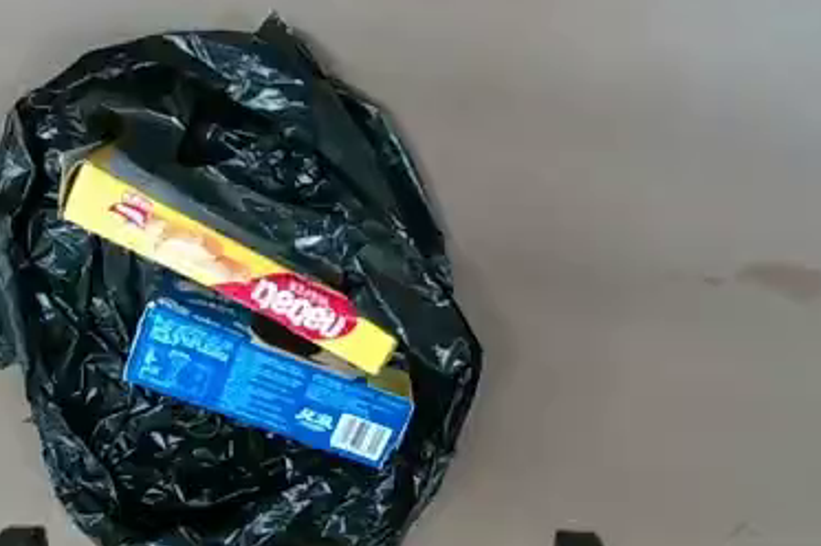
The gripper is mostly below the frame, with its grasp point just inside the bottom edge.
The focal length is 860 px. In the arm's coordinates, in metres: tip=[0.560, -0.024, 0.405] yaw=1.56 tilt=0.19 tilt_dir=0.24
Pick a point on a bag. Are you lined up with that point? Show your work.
Bag: pixel (271, 531)
Spot straight below the gripper: (317, 172)
Gap right in the picture ≈ -0.035 m
Gap up in the picture ≈ -0.247 m
Picture right, in the arm's axes = (cos(yaw), sin(yaw)) = (cos(1.56), sin(1.56)) = (0.011, 1.000)
Picture up, in the arm's axes = (-sin(yaw), cos(yaw)) = (-1.000, 0.011)
Move = gap right × picture right + gap up × picture up = -0.035 × (0.011, 1.000) + (-0.247) × (-1.000, 0.011) = (0.247, -0.038) m
New position = tip + move = (0.560, -0.024) + (0.247, -0.038) = (0.807, -0.062) m
Length of the move = √(0.247² + (-0.038)²) = 0.250 m
Lined up (within 0.02 m)? 0.250 ≥ 0.02, so no
